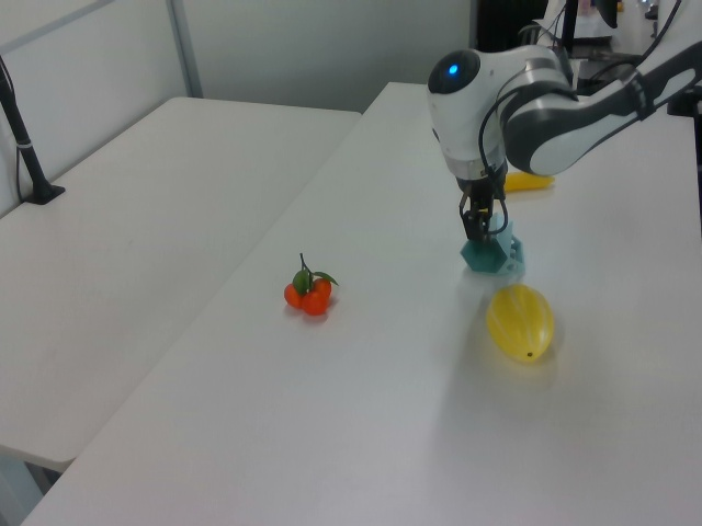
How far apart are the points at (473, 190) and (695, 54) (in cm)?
34.3
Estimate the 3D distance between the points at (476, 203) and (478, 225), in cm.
3.6
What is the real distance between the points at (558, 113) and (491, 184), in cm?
20.7
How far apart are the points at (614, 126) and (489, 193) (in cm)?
23.6
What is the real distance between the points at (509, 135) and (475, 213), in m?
0.208
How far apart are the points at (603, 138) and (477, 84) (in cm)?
16.6
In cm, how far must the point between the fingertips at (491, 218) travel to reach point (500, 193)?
4.5
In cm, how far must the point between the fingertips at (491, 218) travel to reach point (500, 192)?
4.6
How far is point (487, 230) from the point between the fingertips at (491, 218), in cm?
6.8
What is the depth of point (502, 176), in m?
0.996
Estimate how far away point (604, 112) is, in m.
0.779
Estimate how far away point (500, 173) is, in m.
0.986
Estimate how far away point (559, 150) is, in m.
0.798
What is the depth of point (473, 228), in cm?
103.1
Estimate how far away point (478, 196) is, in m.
1.007
